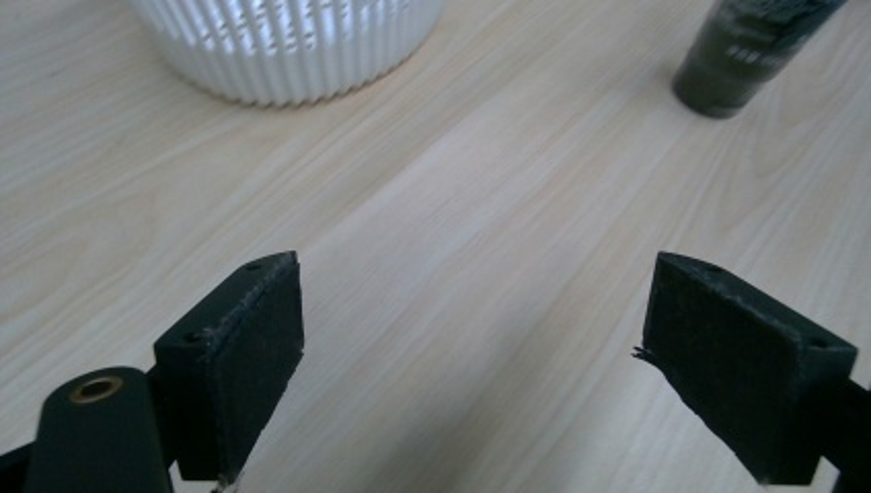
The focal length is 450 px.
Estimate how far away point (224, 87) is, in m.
0.19
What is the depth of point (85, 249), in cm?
16.6
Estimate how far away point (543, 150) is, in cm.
20.4
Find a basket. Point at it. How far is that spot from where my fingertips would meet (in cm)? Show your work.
Where the fingertips would meet: at (473, 276), depth ≈ 11.4 cm
Basket: at (270, 52), depth ≈ 17.5 cm
Forward = object depth - fingertip depth = 17.5 - 11.4 = 6.1 cm
Right of the fingertips ≈ -7.5 cm
Down from the fingertips ≈ -8.4 cm
Straight-line distance = √(forward² + right² + down²) = √(6.1² + (-7.5)² + (-8.4)²) = 12.8 cm
